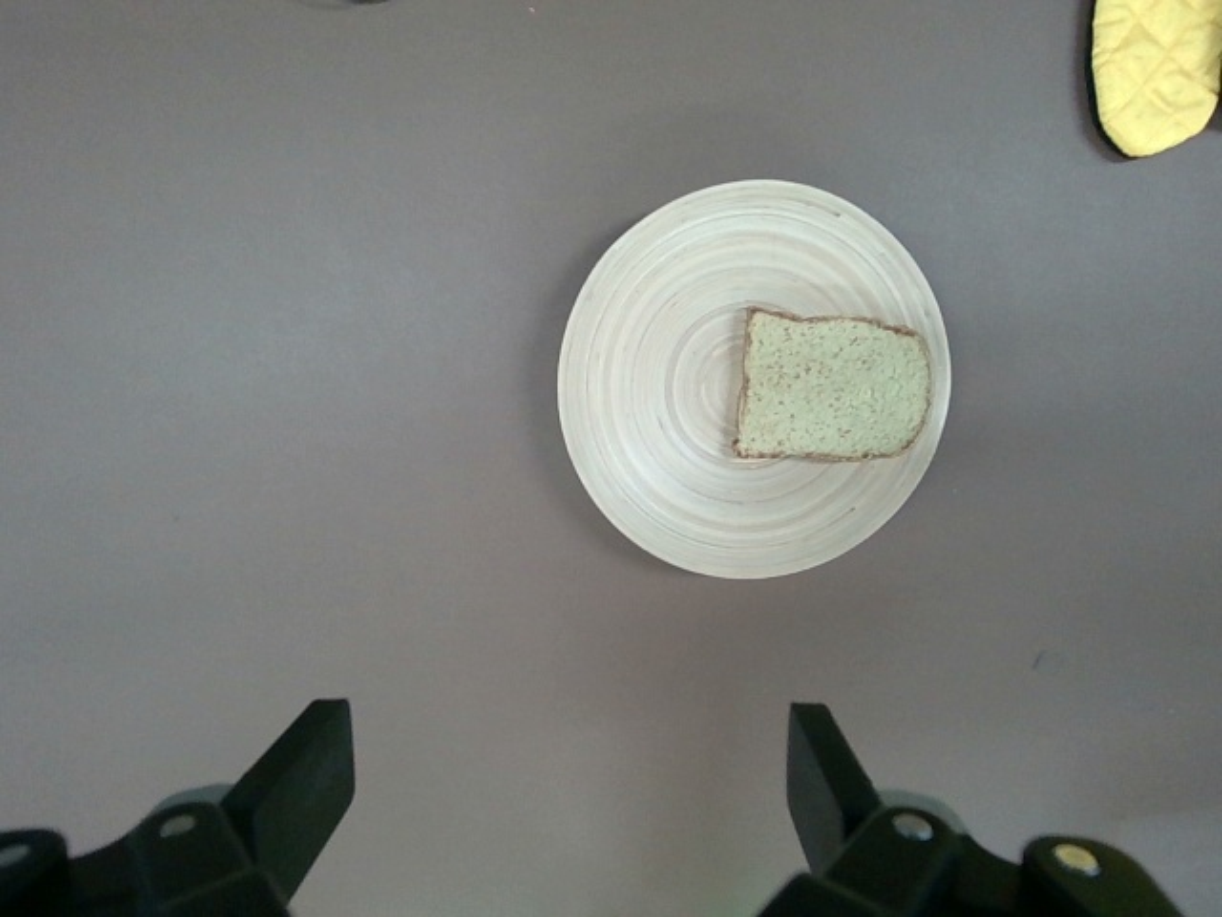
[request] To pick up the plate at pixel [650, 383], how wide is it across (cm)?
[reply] 29.9 cm.
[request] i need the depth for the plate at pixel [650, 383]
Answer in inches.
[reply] 22.9 in.
